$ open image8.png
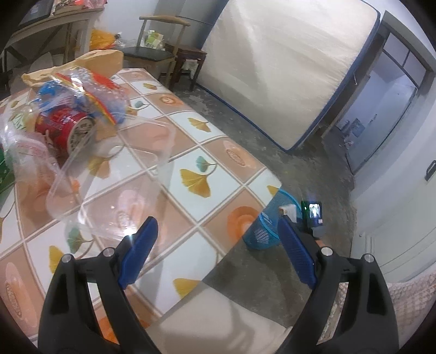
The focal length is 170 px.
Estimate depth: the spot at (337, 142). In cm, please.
That's 275.4 centimeters.

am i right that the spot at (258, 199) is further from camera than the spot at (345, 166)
No

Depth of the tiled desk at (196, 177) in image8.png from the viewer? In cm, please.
The tiled desk at (196, 177) in image8.png sits about 22.7 centimeters away.

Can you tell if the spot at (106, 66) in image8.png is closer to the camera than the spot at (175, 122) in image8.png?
Yes

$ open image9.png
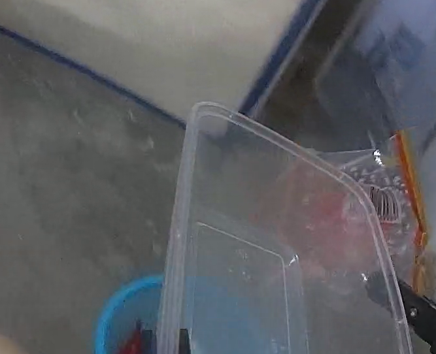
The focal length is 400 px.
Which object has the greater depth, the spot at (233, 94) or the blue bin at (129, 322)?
The farther one is the spot at (233, 94).

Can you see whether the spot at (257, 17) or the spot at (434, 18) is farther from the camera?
The spot at (434, 18), it's more distant.

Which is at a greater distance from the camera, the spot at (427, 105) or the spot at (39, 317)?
The spot at (427, 105) lies farther out.

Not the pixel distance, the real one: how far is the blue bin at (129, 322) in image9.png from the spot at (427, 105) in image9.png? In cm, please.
It comes to 255.4 centimeters.

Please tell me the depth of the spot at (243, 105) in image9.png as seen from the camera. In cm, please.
Estimated at 128.1 centimeters.

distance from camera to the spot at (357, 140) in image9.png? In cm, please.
206.6 centimeters.

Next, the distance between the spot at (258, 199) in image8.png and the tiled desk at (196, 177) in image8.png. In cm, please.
I'd say 9.6 centimeters.

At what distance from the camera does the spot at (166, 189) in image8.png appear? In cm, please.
Estimated at 19.8 centimeters.

